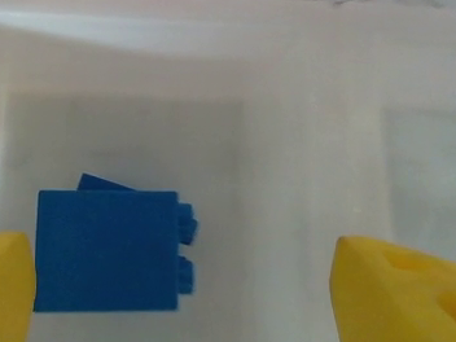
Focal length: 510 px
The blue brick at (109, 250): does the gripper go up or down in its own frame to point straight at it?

down

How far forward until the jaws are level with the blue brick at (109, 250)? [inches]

1.2 in

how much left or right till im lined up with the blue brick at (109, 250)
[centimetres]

left 2.0 cm

